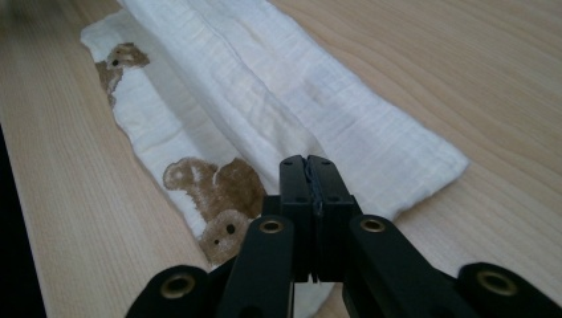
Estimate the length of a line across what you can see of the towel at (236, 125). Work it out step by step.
Actual size ≈ 14.1 cm
Edge pixels: (157, 181), (333, 58)
Apparent size = √((333 − 157)² + (181 − 58)²) = 215 px
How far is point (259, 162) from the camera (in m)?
0.144
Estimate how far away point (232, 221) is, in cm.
15.1
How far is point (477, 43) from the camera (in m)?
0.209
